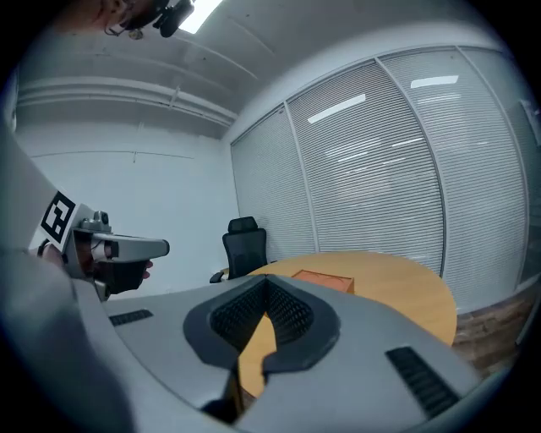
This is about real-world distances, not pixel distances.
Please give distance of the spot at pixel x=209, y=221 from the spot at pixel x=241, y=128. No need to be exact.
150 cm.

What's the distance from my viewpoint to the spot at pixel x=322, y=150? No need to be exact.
104 cm.

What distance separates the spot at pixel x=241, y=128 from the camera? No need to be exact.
173 cm.

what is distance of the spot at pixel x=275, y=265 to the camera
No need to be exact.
90 cm.

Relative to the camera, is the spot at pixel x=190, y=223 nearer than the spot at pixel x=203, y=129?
Yes.

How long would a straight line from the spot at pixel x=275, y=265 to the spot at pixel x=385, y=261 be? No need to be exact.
71 cm.

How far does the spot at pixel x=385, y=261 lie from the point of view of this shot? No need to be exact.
56 cm.

